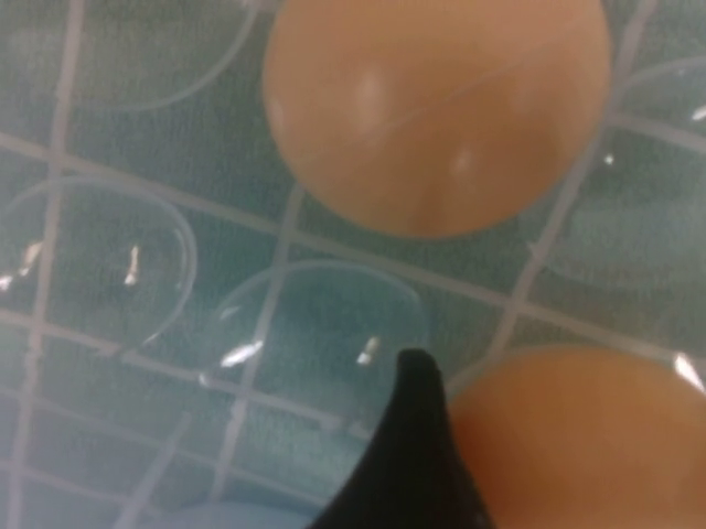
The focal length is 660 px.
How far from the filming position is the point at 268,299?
0.141m

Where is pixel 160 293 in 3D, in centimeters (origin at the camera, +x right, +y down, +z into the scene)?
(-4.0, 0.5, 14.4)

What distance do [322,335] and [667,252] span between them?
0.069 meters

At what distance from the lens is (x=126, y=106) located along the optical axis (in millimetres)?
130

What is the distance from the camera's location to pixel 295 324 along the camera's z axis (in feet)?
0.467

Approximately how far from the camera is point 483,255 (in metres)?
0.131

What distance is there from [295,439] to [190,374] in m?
0.028

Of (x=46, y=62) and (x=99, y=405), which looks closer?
(x=46, y=62)

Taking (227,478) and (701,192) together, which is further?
(227,478)

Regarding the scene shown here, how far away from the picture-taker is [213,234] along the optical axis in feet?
0.451

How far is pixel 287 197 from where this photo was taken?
5.21 inches

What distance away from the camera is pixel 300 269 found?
0.451ft

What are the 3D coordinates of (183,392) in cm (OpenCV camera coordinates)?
(-3.7, 2.8, 15.3)

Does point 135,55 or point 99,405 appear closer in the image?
point 135,55

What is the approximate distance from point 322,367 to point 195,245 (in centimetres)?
3.8

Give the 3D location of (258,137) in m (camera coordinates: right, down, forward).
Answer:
(-0.016, -0.026, 0.129)

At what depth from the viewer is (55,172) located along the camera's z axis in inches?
5.40

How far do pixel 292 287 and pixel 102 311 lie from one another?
4.4 cm

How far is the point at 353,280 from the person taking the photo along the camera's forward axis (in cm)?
13.7

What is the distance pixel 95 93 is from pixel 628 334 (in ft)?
0.375

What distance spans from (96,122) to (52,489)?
9.4cm
